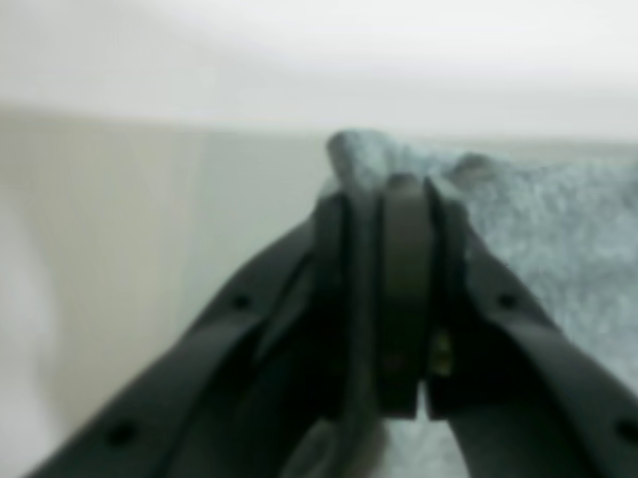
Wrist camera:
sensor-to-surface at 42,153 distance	7.4 in.
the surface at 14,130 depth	7.4 in.
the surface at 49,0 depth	7.4 in.
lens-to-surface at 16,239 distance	7.4 in.
